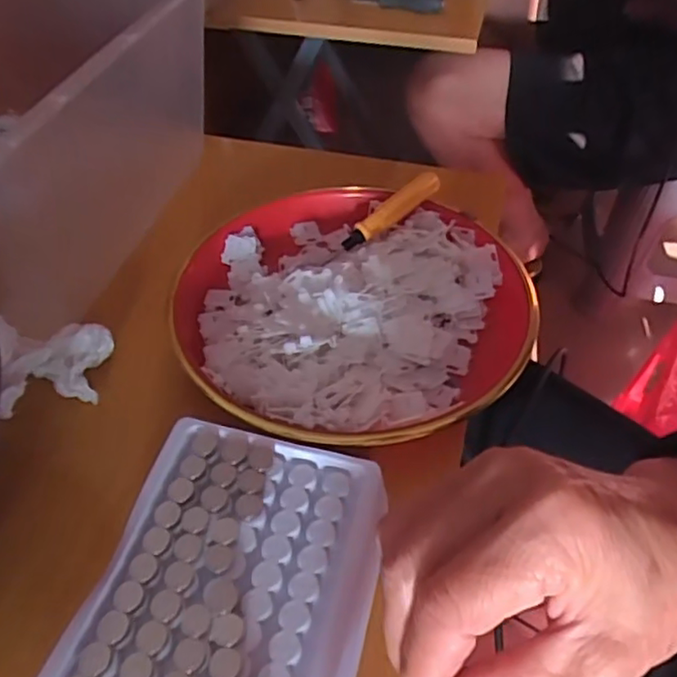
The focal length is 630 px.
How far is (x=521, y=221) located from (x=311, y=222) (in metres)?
0.66

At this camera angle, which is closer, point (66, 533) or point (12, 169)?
point (12, 169)

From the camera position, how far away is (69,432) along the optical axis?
35.6cm

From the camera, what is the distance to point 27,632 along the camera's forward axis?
291 millimetres

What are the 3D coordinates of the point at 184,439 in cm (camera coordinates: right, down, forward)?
(-7.1, 4.6, 28.8)

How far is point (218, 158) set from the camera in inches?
21.70

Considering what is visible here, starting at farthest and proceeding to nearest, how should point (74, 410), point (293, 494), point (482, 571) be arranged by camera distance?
point (74, 410)
point (293, 494)
point (482, 571)

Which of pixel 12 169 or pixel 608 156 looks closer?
pixel 12 169

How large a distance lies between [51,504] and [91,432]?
4.2 cm

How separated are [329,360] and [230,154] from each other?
27.8cm

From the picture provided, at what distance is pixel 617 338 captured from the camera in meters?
1.10

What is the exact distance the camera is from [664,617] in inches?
7.08

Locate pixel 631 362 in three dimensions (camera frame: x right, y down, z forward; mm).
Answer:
(524, 43, 1122)

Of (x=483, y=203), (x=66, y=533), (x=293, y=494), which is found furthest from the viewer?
(x=483, y=203)

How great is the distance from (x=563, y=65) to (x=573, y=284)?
1.358 feet

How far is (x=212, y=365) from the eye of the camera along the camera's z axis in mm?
364

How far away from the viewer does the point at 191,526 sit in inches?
10.14

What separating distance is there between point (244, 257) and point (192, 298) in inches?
1.93

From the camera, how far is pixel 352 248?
0.43 m

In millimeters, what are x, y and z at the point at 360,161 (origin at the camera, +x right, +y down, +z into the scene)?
(19, -152, 539)

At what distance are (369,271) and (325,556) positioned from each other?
0.630 feet

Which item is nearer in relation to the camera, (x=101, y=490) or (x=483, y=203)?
(x=101, y=490)

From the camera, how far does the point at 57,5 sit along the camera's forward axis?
20.40 inches
